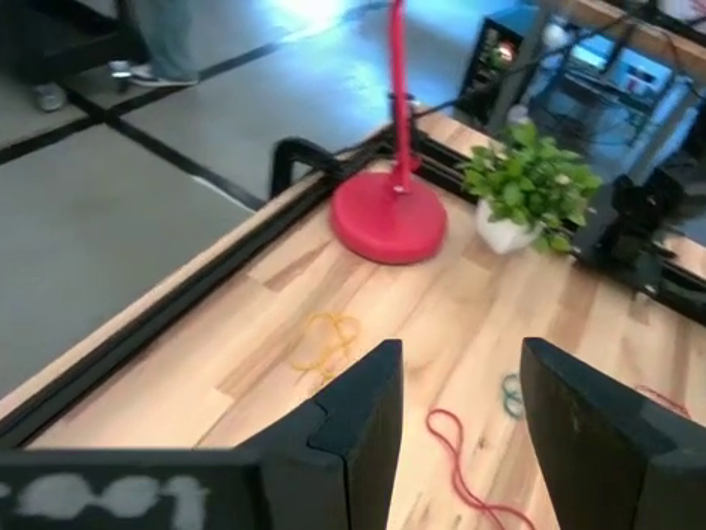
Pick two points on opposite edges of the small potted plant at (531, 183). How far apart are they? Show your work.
True size ≈ 15.0 cm
Edge pixels: (489, 246), (556, 147)
Size in pixels = sqrt((556 - 489)^2 + (246 - 147)^2) = 120 px
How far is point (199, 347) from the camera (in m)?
0.447
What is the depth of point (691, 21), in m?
1.702
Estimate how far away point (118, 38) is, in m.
1.933
